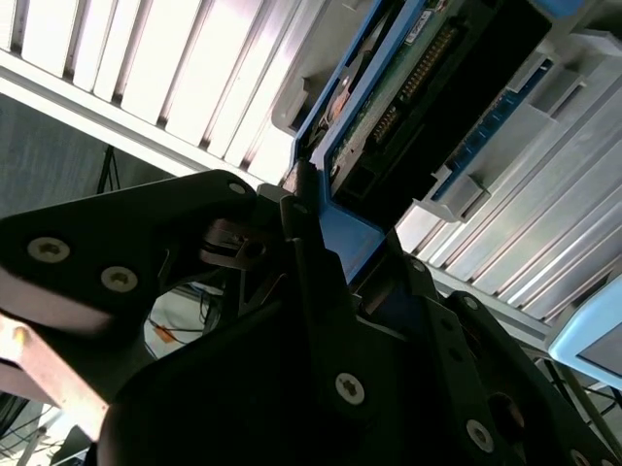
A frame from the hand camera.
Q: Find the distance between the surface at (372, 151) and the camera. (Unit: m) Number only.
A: 0.122
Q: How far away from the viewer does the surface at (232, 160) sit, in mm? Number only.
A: 353
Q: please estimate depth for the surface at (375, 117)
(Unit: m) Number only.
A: 0.124
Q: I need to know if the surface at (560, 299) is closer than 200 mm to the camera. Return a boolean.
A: false
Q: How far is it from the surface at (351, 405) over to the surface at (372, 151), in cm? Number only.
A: 8.1
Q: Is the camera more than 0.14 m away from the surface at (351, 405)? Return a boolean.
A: false
